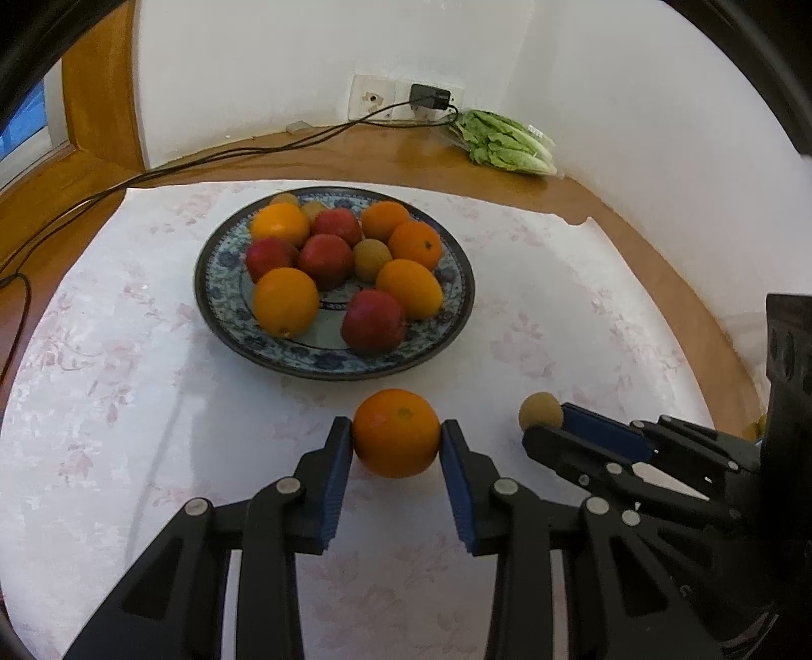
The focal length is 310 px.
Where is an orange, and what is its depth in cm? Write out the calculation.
Position in the image: (396, 427)
Edge pixels: (352, 433), (440, 433)
Apparent span = 440 - 352 = 88 px
Actual span ≈ 3.2 cm
Distance = focal length * actual span / apparent span = 310 * 3.2 / 88 = 11.3 cm
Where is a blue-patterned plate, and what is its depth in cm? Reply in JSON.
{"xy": [319, 354], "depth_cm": 15.4}
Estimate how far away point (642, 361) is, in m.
0.213
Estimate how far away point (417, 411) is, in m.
0.111
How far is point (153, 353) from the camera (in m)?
0.138
